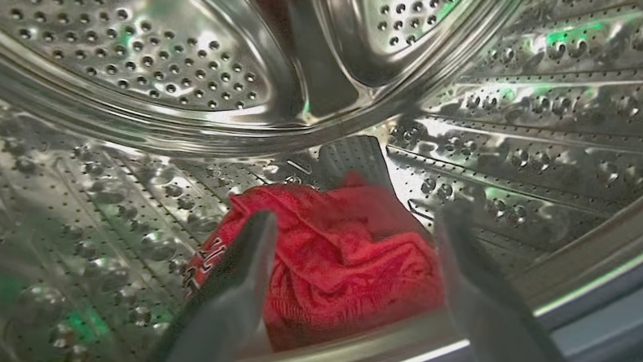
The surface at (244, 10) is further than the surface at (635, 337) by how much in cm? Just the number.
22.8
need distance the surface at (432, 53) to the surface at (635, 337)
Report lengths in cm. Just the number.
32.4
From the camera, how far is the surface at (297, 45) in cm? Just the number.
39.1
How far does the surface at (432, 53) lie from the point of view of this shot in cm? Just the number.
40.1
